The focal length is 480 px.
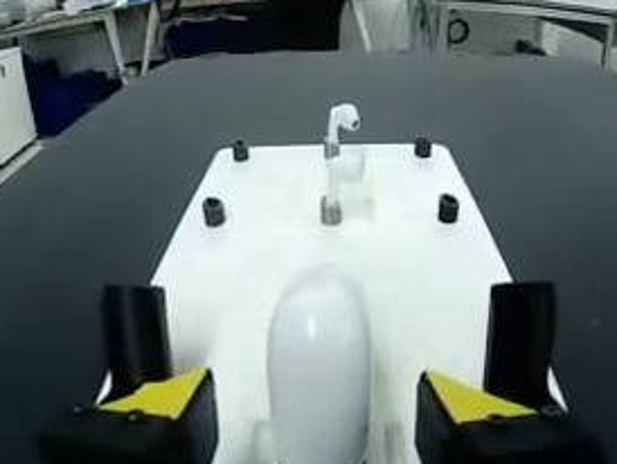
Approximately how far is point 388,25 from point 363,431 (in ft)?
9.80

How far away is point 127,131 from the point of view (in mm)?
399

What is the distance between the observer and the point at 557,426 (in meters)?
0.08

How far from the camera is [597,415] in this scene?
0.14m

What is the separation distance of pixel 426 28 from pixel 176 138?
89.83 inches

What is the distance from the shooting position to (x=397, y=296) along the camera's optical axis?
0.19 metres

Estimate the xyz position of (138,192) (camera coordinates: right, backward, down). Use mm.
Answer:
(-111, -296, -24)

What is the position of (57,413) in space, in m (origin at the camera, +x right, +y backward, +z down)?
(-0.094, -0.151, 0.069)

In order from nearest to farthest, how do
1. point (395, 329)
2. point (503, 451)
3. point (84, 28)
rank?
point (503, 451), point (395, 329), point (84, 28)

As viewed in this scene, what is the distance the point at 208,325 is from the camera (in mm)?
181

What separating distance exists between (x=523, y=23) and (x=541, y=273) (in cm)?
313.1

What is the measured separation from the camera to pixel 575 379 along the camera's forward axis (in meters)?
0.15

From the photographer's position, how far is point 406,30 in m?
2.74

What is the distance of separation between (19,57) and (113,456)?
2.99 meters

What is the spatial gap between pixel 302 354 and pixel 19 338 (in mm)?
158

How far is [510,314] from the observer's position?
0.13m

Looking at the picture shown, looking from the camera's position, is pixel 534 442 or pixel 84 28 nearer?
pixel 534 442

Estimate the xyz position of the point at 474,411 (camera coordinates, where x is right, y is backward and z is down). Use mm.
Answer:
(35, -92, 39)

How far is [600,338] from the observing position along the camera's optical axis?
0.550 feet

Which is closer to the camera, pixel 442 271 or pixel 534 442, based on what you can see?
pixel 534 442

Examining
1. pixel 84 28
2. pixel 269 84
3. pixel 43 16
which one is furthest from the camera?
pixel 84 28

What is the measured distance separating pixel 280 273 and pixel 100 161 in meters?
0.22
